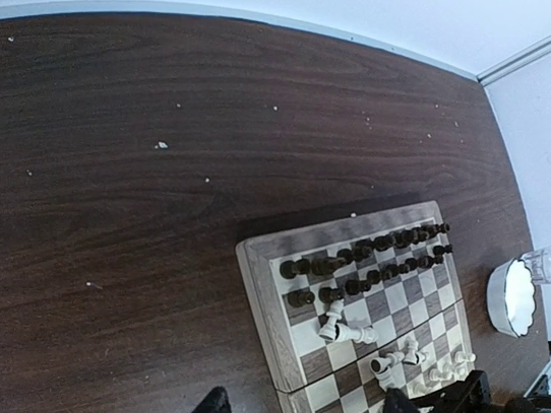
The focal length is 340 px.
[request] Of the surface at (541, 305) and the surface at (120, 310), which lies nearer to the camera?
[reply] surface at (120, 310)
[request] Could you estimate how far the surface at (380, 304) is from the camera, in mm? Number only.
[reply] 345
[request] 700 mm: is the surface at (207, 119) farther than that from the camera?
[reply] No.
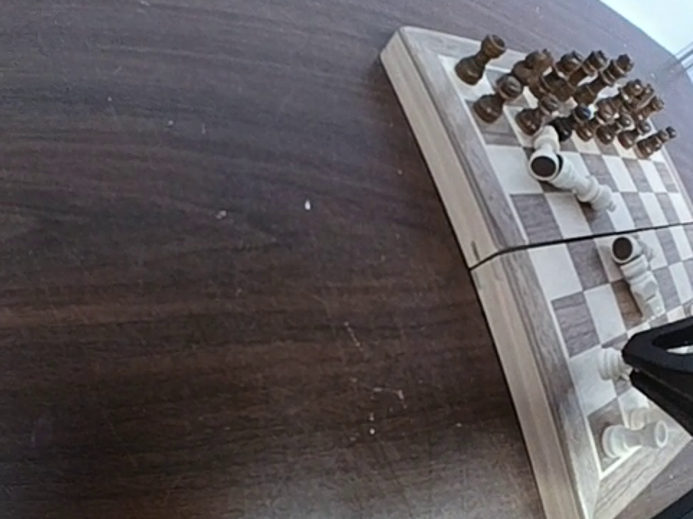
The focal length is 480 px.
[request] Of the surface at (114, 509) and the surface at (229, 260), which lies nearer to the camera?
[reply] surface at (114, 509)
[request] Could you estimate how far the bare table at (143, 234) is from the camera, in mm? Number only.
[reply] 176
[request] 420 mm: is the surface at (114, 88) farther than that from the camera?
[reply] No.
